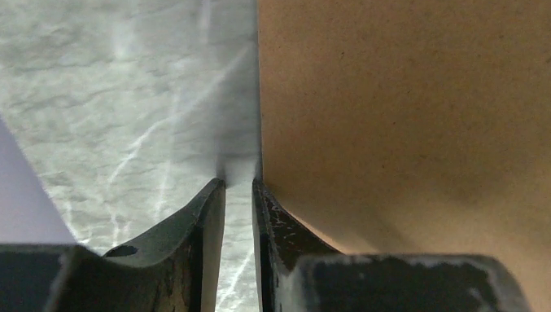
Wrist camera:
Question: Distance of point (541, 134) relative to point (164, 62) in m?
Answer: 0.128 m

Question: Seen from the camera, which is farther off, point (407, 138) or point (19, 198)?
Answer: Point (19, 198)

Question: Depth comparison between point (164, 62) and point (290, 160): which is farther?
Answer: Point (290, 160)

Question: Looking at this photo, what's the depth of point (340, 25) in m?
Answer: 0.105 m

Question: In the actual world, point (358, 52) is how far from point (407, 138) in m?
Answer: 0.037 m

Question: I'd like the distance from the camera to point (541, 134). Measure in m.
Answer: 0.121 m

Question: How far off is point (358, 52) from whoever took this picture in m?
Answer: 0.109 m

